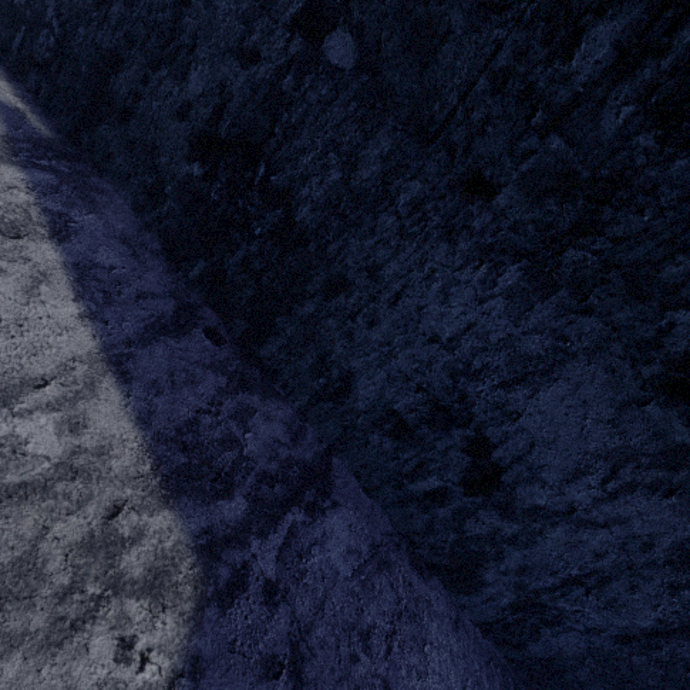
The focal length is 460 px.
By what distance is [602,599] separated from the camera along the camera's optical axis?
293cm

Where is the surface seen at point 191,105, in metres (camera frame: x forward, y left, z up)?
(3.17, 1.03, 1.62)

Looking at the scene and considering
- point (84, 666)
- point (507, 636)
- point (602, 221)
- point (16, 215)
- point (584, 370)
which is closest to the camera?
point (84, 666)

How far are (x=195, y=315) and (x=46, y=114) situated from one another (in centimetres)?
195

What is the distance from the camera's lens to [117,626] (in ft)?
6.26

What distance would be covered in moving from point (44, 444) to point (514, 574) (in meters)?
2.96

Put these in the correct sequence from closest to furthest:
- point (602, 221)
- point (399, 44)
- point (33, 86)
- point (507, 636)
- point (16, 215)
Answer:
1. point (602, 221)
2. point (399, 44)
3. point (16, 215)
4. point (507, 636)
5. point (33, 86)

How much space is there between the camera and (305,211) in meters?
3.04

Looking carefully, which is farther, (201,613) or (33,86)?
(33,86)

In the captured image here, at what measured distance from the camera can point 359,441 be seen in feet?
11.0

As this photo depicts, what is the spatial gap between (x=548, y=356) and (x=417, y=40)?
1.86m

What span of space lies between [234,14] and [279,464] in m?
2.85

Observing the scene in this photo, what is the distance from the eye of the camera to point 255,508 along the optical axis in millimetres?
2693

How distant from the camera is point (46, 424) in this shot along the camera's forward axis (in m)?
2.21

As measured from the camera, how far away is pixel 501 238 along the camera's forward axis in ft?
8.49

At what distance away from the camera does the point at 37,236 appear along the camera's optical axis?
2856mm

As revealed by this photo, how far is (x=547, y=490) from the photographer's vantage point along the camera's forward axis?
288 cm

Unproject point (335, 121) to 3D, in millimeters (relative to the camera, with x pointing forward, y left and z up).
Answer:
(2801, 52, 1371)

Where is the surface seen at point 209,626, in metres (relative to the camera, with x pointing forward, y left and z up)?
(2.13, 0.60, -1.28)

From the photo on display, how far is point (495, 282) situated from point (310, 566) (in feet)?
6.58

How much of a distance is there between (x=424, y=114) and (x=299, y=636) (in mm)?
2871

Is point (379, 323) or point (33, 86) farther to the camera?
point (33, 86)

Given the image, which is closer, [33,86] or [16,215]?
[16,215]
